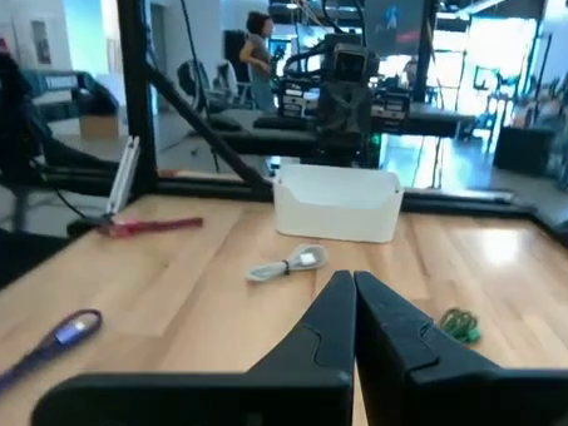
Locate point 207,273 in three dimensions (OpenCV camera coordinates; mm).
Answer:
(-92, 74, 503)

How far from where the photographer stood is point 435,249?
0.588 m

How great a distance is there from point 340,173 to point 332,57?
19.9cm

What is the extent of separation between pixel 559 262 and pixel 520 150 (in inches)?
183.60

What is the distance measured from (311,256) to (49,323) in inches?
11.36

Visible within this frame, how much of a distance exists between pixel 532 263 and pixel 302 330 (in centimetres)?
59.6

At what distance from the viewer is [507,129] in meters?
4.586

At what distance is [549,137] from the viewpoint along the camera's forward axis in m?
4.292

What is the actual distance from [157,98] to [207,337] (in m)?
0.545

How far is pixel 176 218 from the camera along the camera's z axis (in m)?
0.675

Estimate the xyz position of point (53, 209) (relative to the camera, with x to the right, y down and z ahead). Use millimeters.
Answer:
(-379, -5, 702)

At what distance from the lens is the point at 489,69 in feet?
14.405

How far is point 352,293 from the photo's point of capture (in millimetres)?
88

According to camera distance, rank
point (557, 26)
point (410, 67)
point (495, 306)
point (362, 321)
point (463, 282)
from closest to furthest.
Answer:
point (362, 321) < point (495, 306) < point (463, 282) < point (410, 67) < point (557, 26)

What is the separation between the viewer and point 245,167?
754 mm

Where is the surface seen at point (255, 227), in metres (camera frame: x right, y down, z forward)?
(-0.044, 0.023, 0.650)

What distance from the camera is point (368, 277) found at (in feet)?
0.323

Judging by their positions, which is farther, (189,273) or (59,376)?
(189,273)

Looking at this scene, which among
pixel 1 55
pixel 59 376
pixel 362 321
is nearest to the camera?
pixel 362 321

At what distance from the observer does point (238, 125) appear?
112.8cm

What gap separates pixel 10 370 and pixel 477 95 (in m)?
5.055

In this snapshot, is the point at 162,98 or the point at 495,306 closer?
the point at 495,306
